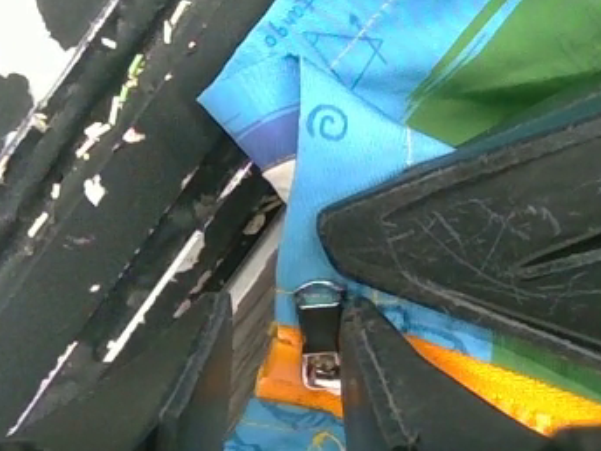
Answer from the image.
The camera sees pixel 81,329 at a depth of 192 millimetres.
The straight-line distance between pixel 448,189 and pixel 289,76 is 46 millimetres.
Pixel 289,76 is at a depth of 157 millimetres.
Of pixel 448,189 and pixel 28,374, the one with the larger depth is pixel 28,374.
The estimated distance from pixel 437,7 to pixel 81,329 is 118 millimetres.
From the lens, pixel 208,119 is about 190 millimetres away.
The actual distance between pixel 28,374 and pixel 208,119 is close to 79 millimetres.
